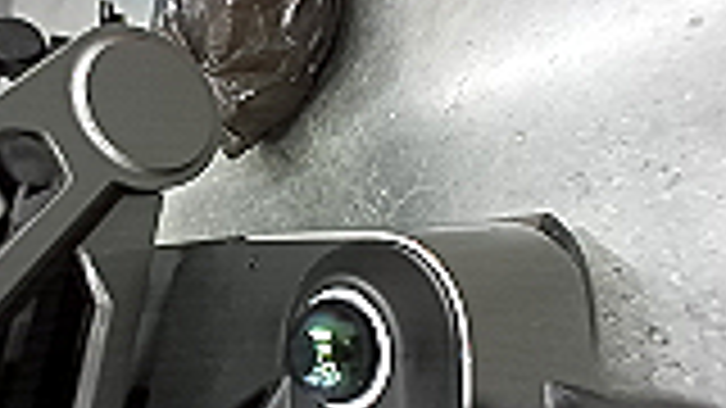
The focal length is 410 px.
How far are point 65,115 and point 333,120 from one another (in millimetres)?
388

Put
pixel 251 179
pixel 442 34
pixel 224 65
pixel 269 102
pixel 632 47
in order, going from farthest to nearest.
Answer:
pixel 251 179, pixel 269 102, pixel 224 65, pixel 442 34, pixel 632 47

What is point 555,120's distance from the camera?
1.345 feet

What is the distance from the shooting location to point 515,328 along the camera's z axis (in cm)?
17.8

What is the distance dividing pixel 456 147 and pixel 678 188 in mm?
212

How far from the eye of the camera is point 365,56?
57.5cm

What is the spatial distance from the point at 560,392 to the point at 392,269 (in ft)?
0.28

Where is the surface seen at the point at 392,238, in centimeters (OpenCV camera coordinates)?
(1.4, 1.6, 18.7)

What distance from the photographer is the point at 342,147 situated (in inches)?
22.76

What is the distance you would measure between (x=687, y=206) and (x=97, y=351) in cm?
44.3

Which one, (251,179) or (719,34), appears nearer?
(719,34)

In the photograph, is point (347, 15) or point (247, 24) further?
point (347, 15)

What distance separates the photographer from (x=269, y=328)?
0.712 ft

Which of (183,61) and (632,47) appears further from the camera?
(632,47)

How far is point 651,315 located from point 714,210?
0.10 m

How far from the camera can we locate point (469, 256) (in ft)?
0.61

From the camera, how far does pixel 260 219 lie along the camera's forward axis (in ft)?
2.19

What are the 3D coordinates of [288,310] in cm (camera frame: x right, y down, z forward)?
(-3.9, 5.5, 21.2)

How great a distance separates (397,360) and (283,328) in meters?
0.07

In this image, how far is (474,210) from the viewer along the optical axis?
0.45 metres

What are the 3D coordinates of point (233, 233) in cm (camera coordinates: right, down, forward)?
(-22.3, 5.1, 71.1)

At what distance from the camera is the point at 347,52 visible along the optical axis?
0.60 m

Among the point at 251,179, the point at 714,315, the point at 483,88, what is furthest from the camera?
the point at 251,179
